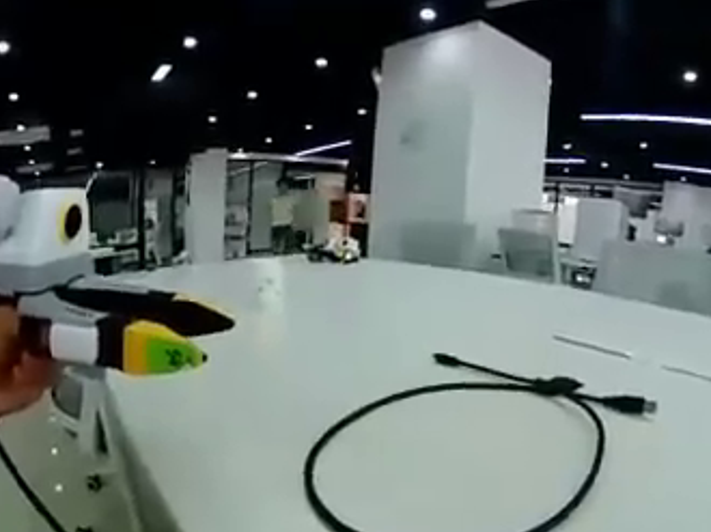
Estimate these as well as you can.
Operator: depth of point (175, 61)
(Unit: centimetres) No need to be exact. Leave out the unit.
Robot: 410
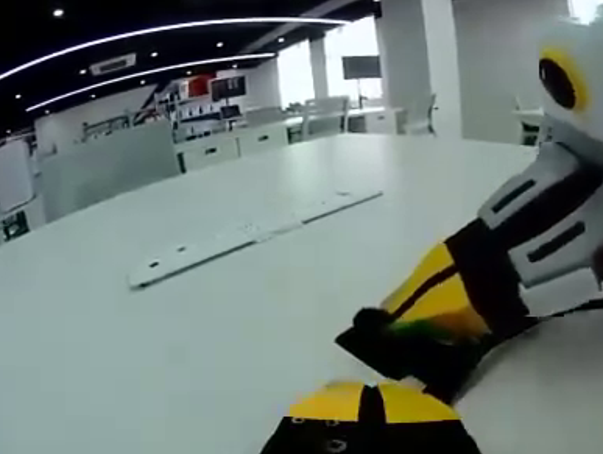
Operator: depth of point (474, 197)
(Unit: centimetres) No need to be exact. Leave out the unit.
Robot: 33
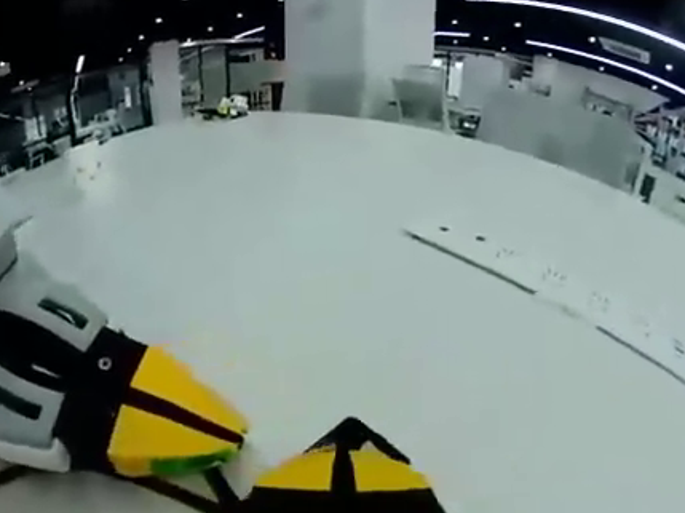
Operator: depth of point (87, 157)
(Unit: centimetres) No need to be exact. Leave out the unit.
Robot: 45
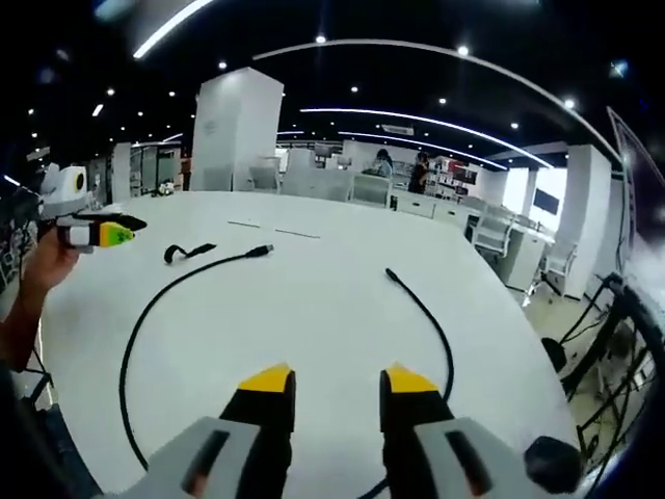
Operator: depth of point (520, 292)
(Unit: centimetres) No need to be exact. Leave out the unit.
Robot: 206
